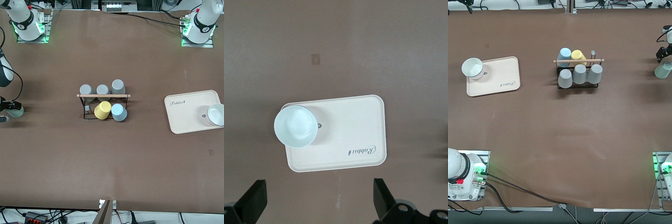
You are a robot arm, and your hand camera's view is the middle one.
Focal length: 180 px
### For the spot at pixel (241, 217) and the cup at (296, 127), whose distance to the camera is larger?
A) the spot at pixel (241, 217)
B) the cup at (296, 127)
B

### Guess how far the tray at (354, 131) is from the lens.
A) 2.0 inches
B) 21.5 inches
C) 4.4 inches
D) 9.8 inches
B

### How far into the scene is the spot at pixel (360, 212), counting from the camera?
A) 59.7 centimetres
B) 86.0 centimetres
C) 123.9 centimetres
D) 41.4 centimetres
A

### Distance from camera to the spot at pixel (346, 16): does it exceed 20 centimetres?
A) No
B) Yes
B

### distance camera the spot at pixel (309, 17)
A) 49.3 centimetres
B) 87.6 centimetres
A

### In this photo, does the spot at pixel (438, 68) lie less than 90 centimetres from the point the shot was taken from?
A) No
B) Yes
B

